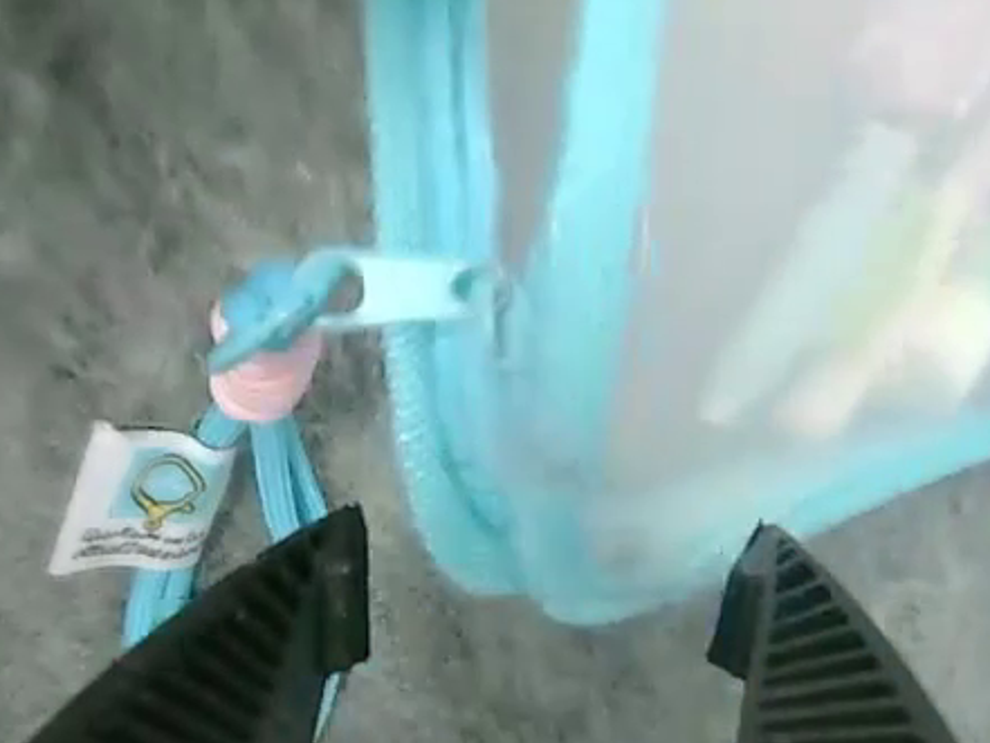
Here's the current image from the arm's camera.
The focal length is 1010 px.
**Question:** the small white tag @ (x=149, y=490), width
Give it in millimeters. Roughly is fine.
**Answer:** 25 mm

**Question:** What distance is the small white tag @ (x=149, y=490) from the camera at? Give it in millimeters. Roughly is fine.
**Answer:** 187 mm

